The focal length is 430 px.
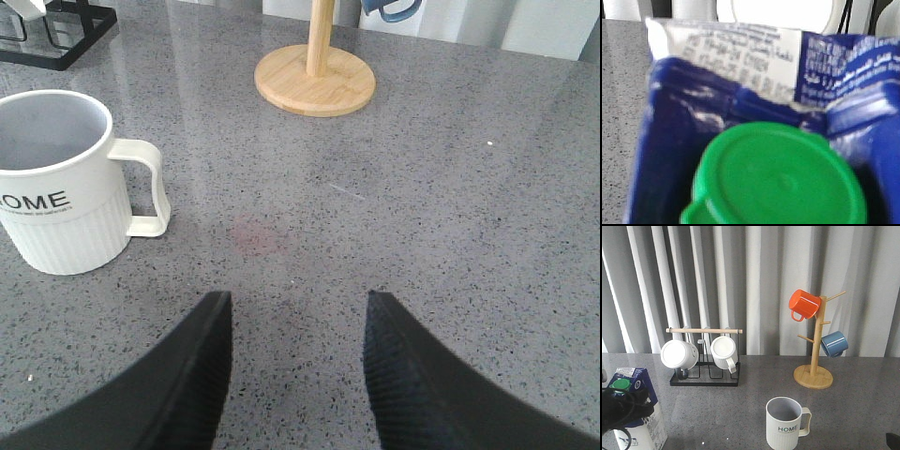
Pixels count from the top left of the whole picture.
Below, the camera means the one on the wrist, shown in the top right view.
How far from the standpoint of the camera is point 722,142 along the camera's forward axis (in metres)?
0.077

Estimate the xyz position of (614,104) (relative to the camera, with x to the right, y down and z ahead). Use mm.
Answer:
(-126, -8, 410)

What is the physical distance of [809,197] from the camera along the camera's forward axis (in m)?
0.073

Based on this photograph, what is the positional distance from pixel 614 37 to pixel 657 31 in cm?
44.5

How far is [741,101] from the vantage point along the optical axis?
9.1cm

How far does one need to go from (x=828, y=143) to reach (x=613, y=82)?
0.385 m

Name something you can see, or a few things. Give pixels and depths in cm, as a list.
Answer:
- green cap (775, 216): 7.0 cm

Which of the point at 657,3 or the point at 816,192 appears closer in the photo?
the point at 816,192

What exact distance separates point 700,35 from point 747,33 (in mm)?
11

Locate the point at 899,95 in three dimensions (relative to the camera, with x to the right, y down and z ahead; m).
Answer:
(0.029, -0.003, 0.081)

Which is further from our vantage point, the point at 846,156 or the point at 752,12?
the point at 752,12

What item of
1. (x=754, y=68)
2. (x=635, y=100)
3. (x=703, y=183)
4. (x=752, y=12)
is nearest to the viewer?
(x=703, y=183)

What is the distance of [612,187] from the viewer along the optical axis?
32.7 cm

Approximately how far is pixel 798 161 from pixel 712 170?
0.016 m

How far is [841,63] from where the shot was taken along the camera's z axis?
95 millimetres

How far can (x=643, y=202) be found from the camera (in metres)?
0.070

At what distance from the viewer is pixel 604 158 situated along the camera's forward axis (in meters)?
0.351

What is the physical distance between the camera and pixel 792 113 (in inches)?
3.64
